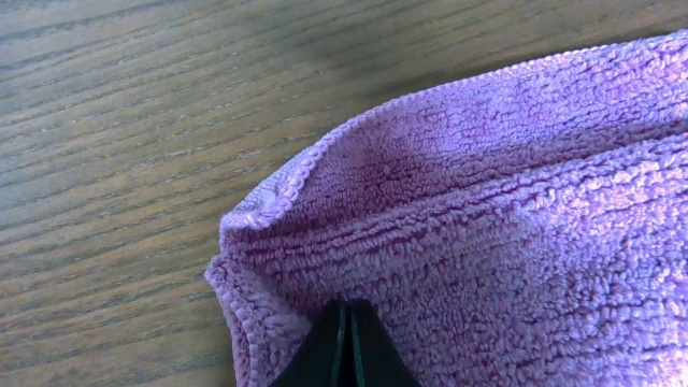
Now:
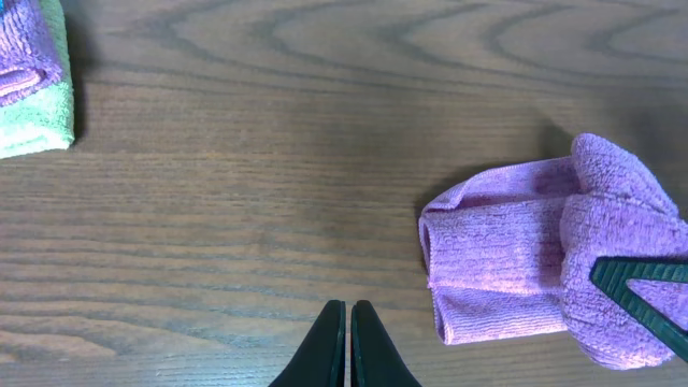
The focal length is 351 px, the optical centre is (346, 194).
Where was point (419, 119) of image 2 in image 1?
[241, 49]
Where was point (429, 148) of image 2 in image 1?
[274, 105]
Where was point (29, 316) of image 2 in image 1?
out of view
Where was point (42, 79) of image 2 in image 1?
out of view
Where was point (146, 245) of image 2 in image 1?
out of view
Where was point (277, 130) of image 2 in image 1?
out of view
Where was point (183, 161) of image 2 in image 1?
out of view
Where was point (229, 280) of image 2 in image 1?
out of view
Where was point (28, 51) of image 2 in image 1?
out of view
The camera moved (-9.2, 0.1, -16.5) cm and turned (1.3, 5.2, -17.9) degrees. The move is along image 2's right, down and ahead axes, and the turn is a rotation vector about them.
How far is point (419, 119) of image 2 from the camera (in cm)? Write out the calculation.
Match in image 1: (241, 49)
Lens distortion: small
With the camera's turn undone = (241, 49) rotated by (-1.3, -5.2, 17.9) degrees = (257, 24)
Parallax in x = 257 − 419 = -162 px
Pixels from centre = 257 − 346 = -89 px
Depth = (focal length × move right − pixels from centre × move ahead) ÷ parallax = (351 × (-9.2) − (-89) × (-16.5)) ÷ (-162) = (-3229.2 − 1468.5) ÷ (-162) = -4697.7 ÷ (-162) = 29.0 cm
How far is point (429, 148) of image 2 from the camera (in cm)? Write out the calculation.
Match in image 1: (274, 105)
Lens distortion: small
With the camera's turn undone = (274, 105) rotated by (-1.3, -5.2, 17.9) degrees = (272, 89)
Parallax in x = 272 − 429 = -157 px
Pixels from centre = 272 − 346 = -74 px
Depth = (focal length × move right − pixels from centre × move ahead) ÷ parallax = (351 × (-9.2) − (-74) × (-16.5)) ÷ (-157) = (-3229.2 − 1221) ÷ (-157) = -4450.2 ÷ (-157) = 28.3 cm
